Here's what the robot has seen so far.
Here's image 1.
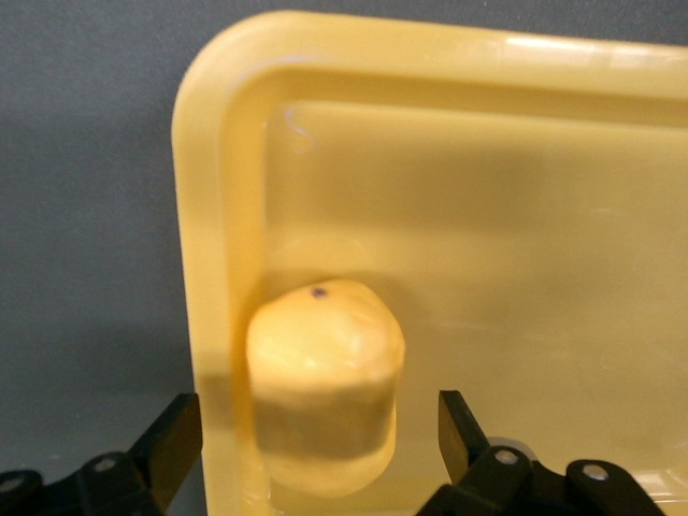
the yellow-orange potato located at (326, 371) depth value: 14.0 cm.
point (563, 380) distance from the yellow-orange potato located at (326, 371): 13.5 cm.
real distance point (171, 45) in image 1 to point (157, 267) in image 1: 8.4 cm.
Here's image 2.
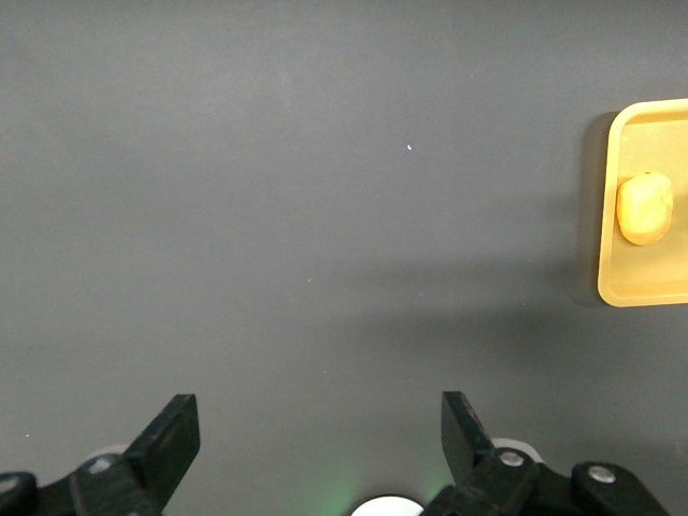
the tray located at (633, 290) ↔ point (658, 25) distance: 33.6 cm.
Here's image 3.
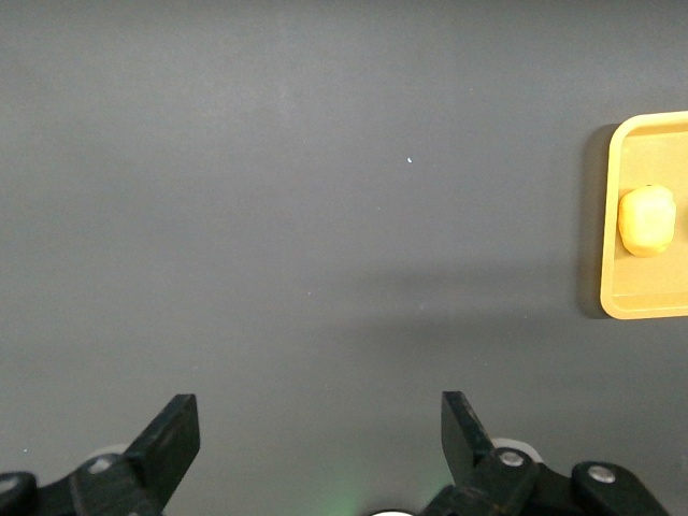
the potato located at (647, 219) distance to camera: 50.7 cm.
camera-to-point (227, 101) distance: 53.2 cm.
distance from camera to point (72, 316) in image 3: 60.4 cm.
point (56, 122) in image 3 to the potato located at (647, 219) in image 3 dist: 76.3 cm.
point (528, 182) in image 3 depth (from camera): 54.7 cm.
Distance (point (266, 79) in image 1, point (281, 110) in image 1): 1.7 cm.
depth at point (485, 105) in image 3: 52.6 cm.
